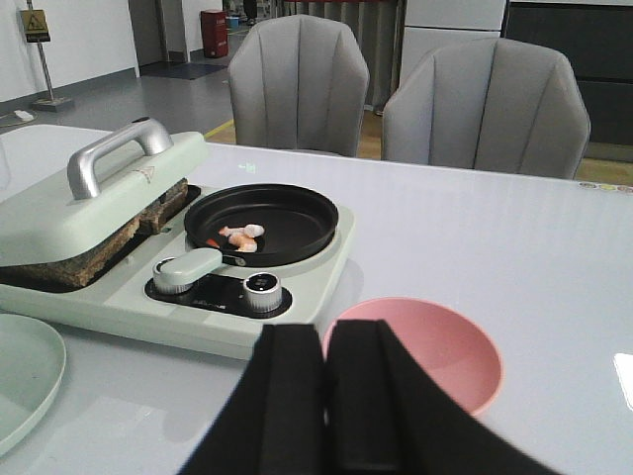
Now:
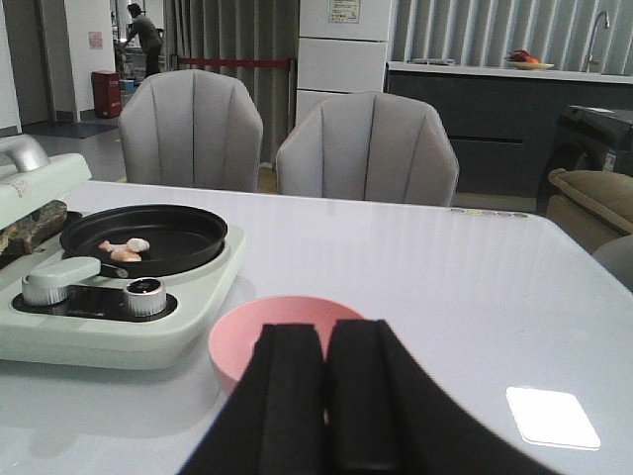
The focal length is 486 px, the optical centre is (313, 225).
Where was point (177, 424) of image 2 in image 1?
hidden
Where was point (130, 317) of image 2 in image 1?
[249, 312]
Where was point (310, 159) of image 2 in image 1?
[418, 116]
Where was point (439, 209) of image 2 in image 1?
[567, 182]
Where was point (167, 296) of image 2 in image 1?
[283, 291]
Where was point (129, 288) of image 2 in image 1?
[248, 284]
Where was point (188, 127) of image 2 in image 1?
[293, 76]
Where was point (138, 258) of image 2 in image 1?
[254, 245]
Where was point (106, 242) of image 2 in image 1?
[225, 228]
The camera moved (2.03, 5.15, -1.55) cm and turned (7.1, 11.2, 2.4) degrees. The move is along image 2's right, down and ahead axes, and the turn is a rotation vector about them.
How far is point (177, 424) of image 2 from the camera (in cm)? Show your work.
In image 1: hidden, so can't triangulate
Depth ≈ 37.0 cm
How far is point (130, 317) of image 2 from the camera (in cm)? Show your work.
In image 1: (249, 312)
Lens distortion: small
Without the rotation = (249, 312) rotated by (-7.1, -11.2, -2.4) degrees = (150, 387)
Parallax in y = 387 - 317 = 70 px
Pixels from centre = 387 - 225 = 162 px
Depth = (focal length * move down - pixels from centre * move ahead) / parallax = (486 * 5.15 - 162 * (-1.55)) / 70 = (2502.9 - (-251.1)) / 70 = 2754 / 70 = 39.3 cm
